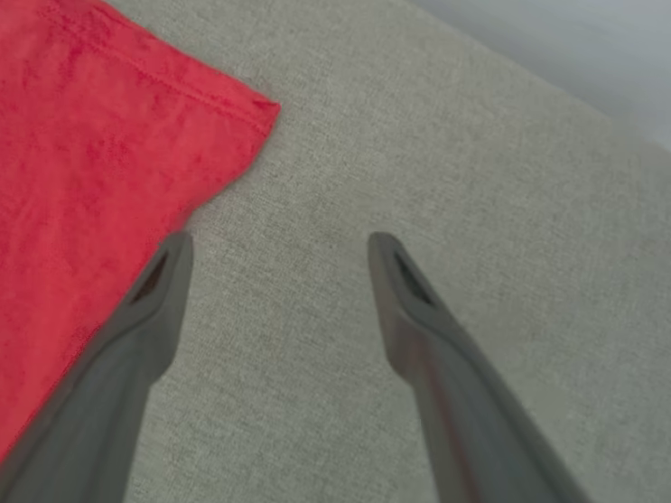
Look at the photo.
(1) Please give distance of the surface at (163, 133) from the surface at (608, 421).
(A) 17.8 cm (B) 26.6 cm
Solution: B
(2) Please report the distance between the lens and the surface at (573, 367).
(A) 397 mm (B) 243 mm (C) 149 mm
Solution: B
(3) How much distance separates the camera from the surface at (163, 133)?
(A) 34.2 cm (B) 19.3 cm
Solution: B
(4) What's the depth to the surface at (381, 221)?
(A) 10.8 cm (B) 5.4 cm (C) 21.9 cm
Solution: C
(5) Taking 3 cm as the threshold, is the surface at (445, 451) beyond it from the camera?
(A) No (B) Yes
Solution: B
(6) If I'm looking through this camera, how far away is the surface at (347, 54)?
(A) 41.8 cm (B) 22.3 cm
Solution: B
